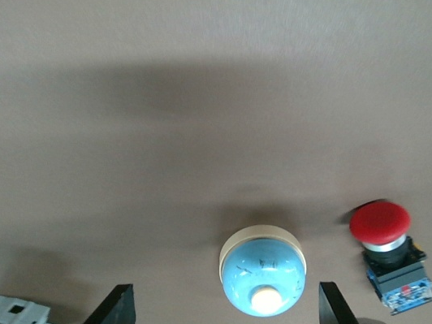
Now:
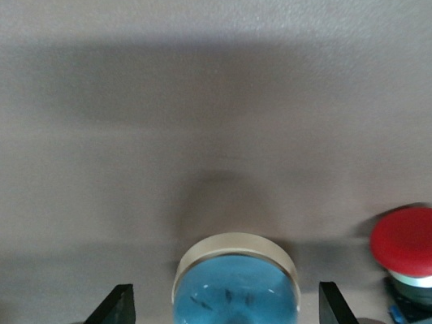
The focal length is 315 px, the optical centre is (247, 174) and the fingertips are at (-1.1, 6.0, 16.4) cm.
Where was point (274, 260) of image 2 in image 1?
[287, 241]
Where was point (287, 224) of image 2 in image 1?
[294, 217]
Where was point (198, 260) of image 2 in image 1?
[237, 244]
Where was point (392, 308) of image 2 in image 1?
[368, 271]
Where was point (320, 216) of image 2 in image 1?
[316, 210]
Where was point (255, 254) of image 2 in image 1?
[275, 237]
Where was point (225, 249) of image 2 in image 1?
[254, 236]
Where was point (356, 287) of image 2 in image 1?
[343, 259]
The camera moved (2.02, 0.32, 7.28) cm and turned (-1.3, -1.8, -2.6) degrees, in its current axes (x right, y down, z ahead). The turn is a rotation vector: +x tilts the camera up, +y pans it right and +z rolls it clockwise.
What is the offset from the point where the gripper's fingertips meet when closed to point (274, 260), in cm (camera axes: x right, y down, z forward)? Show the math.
In image 1: (287, 241)
Lens distortion: small
Corrected for the turn = (287, 241) rotated by (1.3, 1.8, 2.6) degrees = (294, 236)
Parallax in y = 236 - 260 = -24 px
Pixels from centre = 236 - 174 = 62 px
Depth = (focal length · move down - pixels from centre · move ahead) / parallax = (315 · 0.32 - 62 · 7.28) / (-24) = (100.8 - 451.36) / (-24) = -350.56 / (-24) = 14.6 cm
Right of the camera = (x - centre x) · depth / focal length = (274 - 247) · 14.6 / 315 = 1.3 cm
Down from the camera = (y - centre y) · depth / focal length = (260 - 174) · 14.6 / 315 = 4.0 cm
Offset = (right, down, depth) - fingertips = (1.3, 4.0, 14.6) - (-1.1, 6.0, 16.4) = (2.4, -2.0, -1.8) cm
Between the fingers? no
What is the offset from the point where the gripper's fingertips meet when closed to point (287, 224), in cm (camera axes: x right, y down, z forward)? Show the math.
In image 1: (294, 217)
Lens distortion: small
Corrected for the turn = (294, 217) rotated by (1.3, 1.8, 2.6) degrees = (302, 212)
Parallax in x = 302 - 287 = 15 px
Pixels from centre = 302 - 247 = 55 px
Depth = (focal length · move right - pixels from centre · move ahead) / parallax = (315 · 2.02 - 55 · 7.28) / 15 = (636.3 - 400.4) / 15 = 235.9 / 15 = 15.7 cm
Right of the camera = (x - centre x) · depth / focal length = (287 - 247) · 15.7 / 315 = 2.0 cm
Down from the camera = (y - centre y) · depth / focal length = (224 - 174) · 15.7 / 315 = 2.5 cm
Offset = (right, down, depth) - fingertips = (2.0, 2.5, 15.7) - (-1.1, 6.0, 16.4) = (3.1, -3.5, -0.7) cm
Between the fingers? no
